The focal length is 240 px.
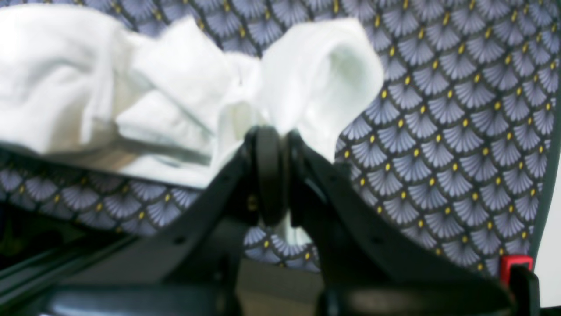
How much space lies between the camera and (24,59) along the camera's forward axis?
0.14 m

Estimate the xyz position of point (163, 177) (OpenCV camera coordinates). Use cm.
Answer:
(-9.8, 1.6, 20.0)

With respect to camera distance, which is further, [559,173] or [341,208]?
[559,173]

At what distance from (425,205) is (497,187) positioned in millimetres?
66

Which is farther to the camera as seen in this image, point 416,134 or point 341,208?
point 416,134

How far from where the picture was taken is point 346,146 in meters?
0.21

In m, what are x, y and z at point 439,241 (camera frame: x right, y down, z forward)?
(0.146, 0.076, 0.218)

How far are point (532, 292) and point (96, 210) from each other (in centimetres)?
39.3

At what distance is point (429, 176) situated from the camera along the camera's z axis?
214mm

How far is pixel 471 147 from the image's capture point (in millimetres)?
213

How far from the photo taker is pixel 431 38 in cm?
21.1

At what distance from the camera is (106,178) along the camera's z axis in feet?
0.71

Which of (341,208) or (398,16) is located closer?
(341,208)

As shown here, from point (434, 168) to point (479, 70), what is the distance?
0.313ft

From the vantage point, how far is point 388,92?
8.37 inches

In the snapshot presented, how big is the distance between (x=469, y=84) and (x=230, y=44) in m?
0.22

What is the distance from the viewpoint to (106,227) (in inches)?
8.62

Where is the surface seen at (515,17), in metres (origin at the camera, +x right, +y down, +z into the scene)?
(0.206, -0.123, 0.206)

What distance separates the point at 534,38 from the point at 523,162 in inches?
4.32

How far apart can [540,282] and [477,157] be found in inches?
5.17

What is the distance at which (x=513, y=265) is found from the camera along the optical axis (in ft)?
0.70
